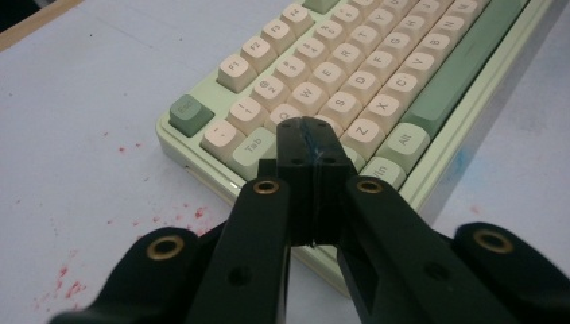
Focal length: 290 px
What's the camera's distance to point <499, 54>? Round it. roughly 16 centimeters
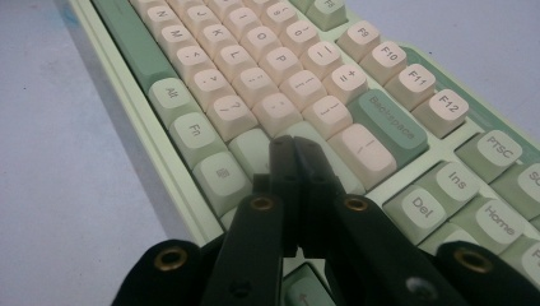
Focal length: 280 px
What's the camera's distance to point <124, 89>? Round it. roughly 13 centimeters
